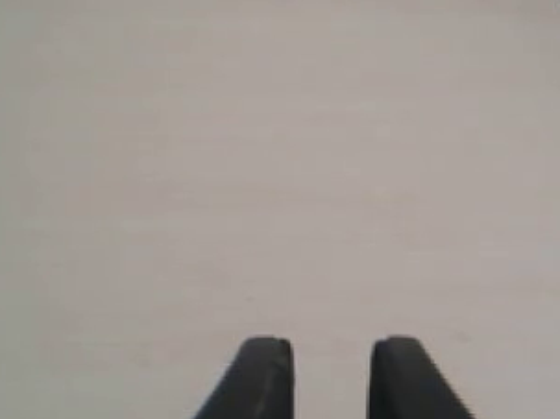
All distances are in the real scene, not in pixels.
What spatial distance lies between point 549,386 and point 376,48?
26.4 centimetres

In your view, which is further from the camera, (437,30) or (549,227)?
(437,30)

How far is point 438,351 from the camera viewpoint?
0.38 m

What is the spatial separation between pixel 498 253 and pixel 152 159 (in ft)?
0.56

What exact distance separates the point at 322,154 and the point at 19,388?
200 mm

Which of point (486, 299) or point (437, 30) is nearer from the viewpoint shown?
point (486, 299)

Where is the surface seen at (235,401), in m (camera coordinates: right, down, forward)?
(-0.005, 0.020, 0.098)

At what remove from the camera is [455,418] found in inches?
3.73

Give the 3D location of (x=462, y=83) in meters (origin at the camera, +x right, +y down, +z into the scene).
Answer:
(0.112, -0.077, 0.550)

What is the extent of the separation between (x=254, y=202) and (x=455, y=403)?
33.3 centimetres

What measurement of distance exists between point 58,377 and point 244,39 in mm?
272

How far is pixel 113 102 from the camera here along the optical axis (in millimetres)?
474

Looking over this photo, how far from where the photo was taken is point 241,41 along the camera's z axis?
54.4 cm

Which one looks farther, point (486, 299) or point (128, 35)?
point (128, 35)

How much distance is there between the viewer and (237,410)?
0.316ft

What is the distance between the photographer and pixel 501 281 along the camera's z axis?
0.41m

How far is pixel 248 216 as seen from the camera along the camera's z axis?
421 mm

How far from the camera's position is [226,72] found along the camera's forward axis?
1.686 ft

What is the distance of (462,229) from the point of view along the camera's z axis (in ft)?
1.44

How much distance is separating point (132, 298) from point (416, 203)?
153 millimetres

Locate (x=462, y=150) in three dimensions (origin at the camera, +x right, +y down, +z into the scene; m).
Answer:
(0.100, -0.032, 0.492)
